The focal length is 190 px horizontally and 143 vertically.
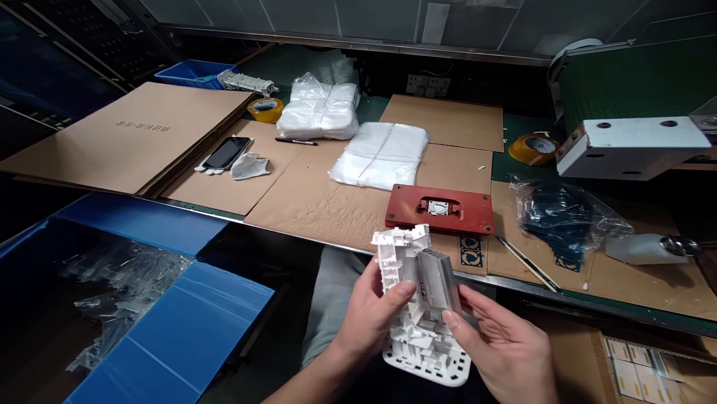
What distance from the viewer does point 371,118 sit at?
63.0 cm

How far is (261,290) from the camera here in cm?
40.1

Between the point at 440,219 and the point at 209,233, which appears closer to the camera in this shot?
the point at 440,219

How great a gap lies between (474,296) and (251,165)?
595mm

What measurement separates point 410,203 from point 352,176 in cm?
18.8

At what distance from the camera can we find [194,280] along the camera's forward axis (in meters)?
0.457

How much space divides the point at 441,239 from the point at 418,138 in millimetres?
391

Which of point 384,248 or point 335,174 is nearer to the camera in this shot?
point 384,248

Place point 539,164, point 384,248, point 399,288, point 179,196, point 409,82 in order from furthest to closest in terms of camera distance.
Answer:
point 409,82 > point 179,196 > point 539,164 > point 384,248 > point 399,288

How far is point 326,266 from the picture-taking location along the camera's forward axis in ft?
1.944

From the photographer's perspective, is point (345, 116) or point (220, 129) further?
point (220, 129)

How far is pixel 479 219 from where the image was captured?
13.69 inches

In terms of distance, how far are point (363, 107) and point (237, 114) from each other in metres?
0.415

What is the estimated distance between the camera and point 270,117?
2.150 ft

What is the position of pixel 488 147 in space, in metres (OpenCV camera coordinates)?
(0.381, -0.210, 0.509)

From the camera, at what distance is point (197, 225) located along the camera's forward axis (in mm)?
527

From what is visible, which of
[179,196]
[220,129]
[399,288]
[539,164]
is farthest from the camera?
[220,129]

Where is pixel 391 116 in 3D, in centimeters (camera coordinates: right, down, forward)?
(11.2, -38.0, 62.0)

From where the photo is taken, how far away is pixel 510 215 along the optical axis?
15.94 inches

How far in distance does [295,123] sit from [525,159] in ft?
2.157

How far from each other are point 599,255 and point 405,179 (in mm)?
461

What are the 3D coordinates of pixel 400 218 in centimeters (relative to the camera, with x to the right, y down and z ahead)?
(8.4, 4.4, 37.0)

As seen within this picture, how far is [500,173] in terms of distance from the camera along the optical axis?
1.562ft
